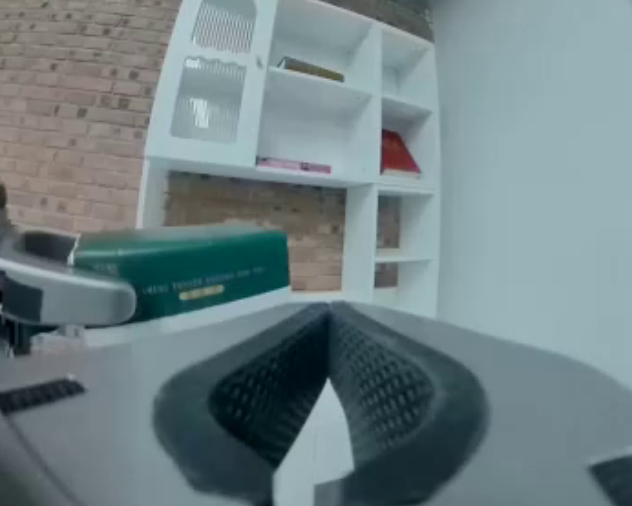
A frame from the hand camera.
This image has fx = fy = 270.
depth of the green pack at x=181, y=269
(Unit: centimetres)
18.0 cm
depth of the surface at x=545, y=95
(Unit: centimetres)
77.0 cm
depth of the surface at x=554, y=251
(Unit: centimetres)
86.7 cm
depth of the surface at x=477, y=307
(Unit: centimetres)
124.2 cm
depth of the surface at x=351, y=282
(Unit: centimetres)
108.1 cm
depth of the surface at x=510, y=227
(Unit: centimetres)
103.8 cm
